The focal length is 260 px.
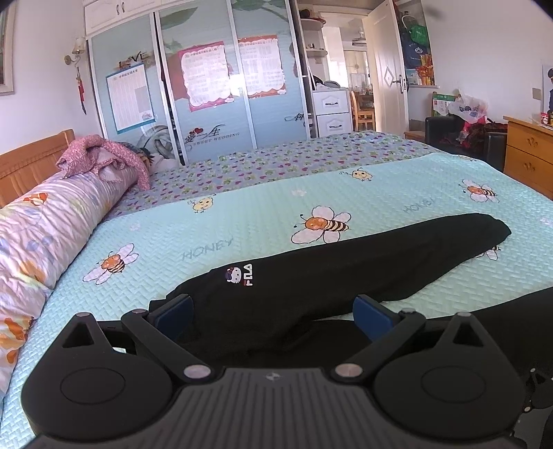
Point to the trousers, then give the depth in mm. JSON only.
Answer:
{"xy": [346, 266], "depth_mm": 446}

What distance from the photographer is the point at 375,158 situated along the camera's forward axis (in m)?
1.04

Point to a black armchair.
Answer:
(495, 151)

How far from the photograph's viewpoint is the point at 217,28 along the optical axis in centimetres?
173.5

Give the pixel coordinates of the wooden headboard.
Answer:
[31, 162]

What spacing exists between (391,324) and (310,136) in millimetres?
2526

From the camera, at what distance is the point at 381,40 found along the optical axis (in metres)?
2.17

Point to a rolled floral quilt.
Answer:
(45,228)

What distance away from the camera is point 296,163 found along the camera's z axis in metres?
1.10

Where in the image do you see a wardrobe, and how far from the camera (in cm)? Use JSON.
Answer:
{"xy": [194, 90], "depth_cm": 198.2}

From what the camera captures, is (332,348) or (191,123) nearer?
(332,348)

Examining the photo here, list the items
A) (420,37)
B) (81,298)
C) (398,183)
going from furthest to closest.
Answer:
1. (420,37)
2. (398,183)
3. (81,298)

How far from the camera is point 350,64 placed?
276.9 centimetres

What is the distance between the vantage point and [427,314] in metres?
0.32

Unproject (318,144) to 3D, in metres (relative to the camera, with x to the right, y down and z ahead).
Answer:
(0.263, -0.507, 1.390)

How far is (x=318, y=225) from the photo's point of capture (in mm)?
611

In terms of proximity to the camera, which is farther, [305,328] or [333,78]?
[333,78]

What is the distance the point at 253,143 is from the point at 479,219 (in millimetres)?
2127

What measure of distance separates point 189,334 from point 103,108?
8.195ft

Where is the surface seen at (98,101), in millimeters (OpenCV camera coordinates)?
(-1657, -1266, 1795)

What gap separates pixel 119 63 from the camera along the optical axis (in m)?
1.68

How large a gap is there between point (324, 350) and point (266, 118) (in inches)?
90.47
